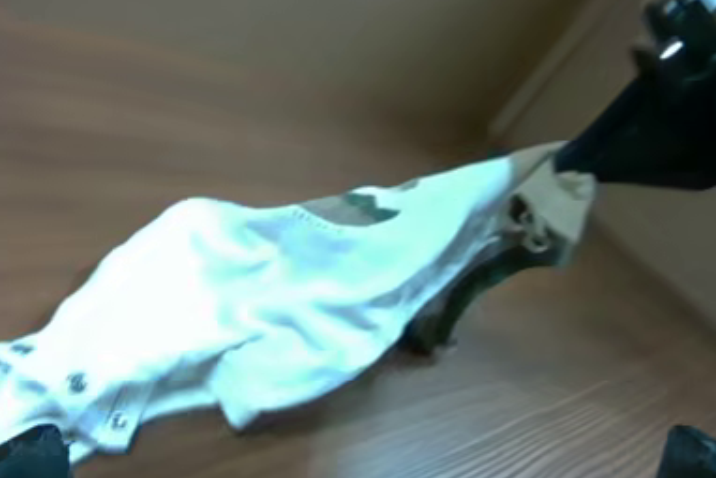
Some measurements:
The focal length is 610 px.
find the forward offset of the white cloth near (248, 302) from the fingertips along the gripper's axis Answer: 21.1 centimetres from the fingertips.
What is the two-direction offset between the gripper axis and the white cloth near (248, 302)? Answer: It's 6.5 centimetres to the left and 10.4 centimetres down in the gripper's frame.
